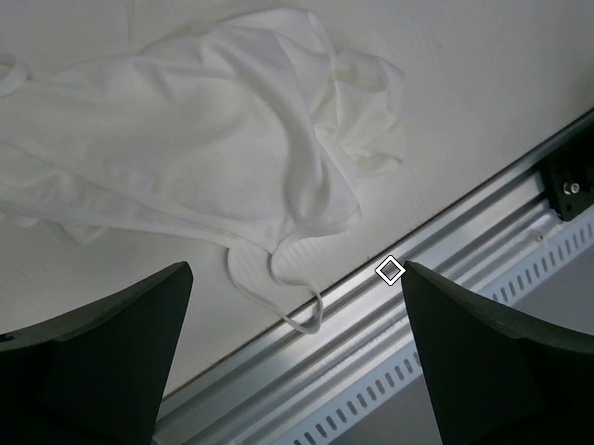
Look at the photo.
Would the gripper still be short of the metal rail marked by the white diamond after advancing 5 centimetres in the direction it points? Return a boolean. True
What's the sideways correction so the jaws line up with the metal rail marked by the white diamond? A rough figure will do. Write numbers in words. Right eight centimetres
